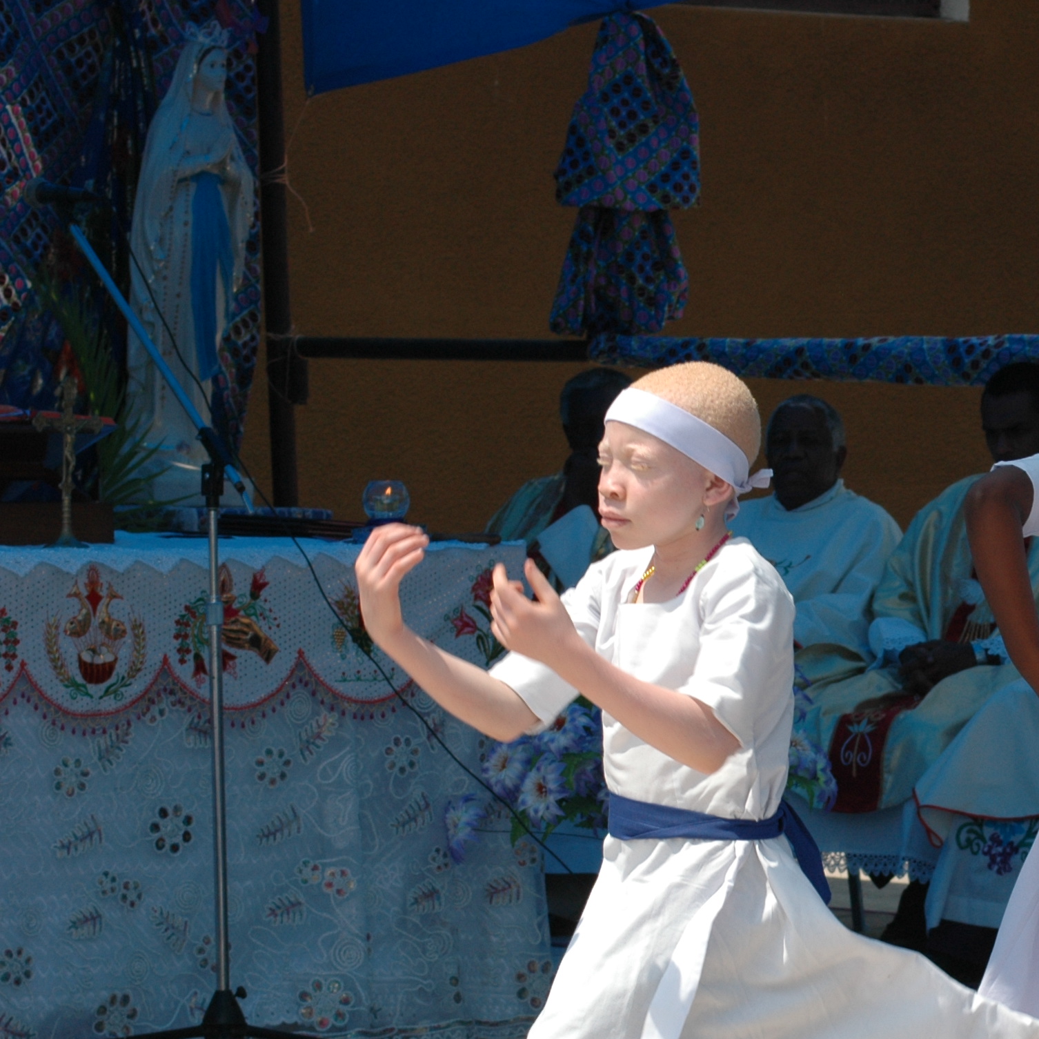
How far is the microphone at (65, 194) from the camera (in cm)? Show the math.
Edge pixels: (27, 185), (104, 202)
Real span parallel to the image plane ≈ 20.3 cm
Apparent span = √((104 - 27)² + (202 - 185)²) = 79 px
Focal length ≈ 5000 px
Distance = focal length × real span / apparent span = 5000 × 20.3 / 79 = 1284.8 cm
